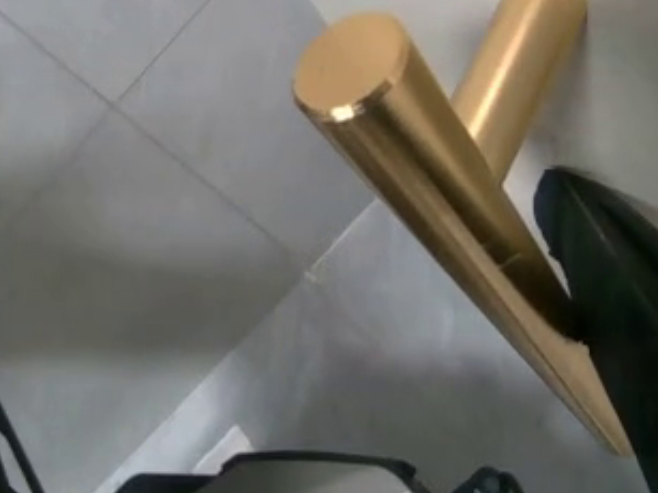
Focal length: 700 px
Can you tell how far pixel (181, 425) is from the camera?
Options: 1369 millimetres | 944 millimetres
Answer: 944 millimetres
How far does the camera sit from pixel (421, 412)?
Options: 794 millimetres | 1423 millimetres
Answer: 794 millimetres
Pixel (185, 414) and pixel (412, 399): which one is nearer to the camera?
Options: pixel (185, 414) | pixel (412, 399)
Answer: pixel (412, 399)
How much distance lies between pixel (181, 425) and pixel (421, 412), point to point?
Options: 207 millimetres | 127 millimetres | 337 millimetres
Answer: 337 millimetres
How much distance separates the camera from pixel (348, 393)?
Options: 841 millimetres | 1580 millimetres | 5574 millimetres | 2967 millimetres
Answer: 841 millimetres
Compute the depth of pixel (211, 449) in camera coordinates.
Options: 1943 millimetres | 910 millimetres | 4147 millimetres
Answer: 910 millimetres
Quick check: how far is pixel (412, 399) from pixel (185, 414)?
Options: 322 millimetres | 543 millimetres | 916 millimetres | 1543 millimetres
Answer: 322 millimetres
